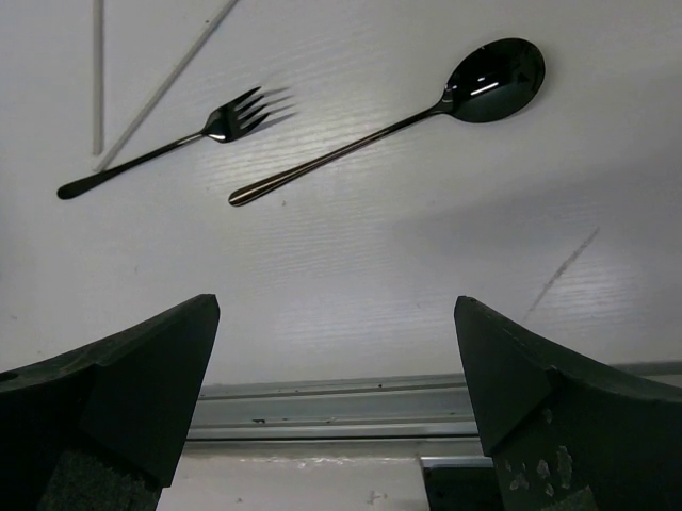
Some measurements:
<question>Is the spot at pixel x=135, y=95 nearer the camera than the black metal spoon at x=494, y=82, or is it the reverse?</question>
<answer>black metal spoon at x=494, y=82</answer>
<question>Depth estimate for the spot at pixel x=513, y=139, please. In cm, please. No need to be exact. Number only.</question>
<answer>24</answer>
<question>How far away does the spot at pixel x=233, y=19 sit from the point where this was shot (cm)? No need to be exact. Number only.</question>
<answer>26</answer>
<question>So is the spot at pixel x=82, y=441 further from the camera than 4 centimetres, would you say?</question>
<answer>yes</answer>
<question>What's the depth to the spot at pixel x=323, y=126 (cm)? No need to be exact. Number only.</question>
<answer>26</answer>
